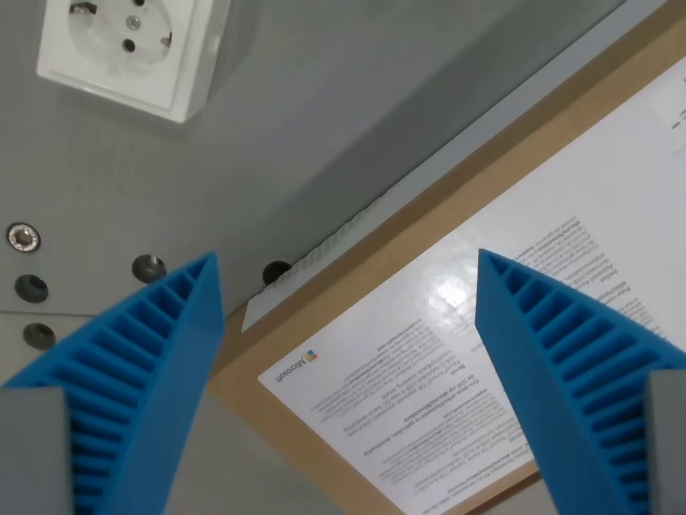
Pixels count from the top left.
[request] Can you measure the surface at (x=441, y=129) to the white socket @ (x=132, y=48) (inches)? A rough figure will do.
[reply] Best guess: 6 inches.
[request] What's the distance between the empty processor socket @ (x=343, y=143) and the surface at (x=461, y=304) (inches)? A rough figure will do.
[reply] This image doesn't seem to have an empty processor socket in it.
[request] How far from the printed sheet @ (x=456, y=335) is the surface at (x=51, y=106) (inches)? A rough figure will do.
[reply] I'd say 9 inches.
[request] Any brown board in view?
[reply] Yes.
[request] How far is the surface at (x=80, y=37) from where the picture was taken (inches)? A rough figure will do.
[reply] That's 10 inches.
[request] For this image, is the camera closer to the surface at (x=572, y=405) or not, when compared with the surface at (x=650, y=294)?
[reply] Yes.
